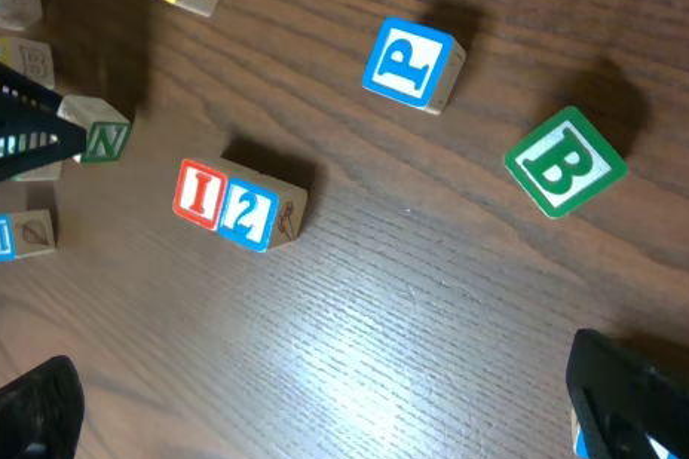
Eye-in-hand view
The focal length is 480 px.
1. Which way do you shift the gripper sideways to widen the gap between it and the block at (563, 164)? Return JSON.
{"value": "left"}
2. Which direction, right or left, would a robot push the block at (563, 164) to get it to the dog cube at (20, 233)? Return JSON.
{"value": "left"}
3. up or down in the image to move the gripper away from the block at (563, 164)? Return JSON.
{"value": "down"}
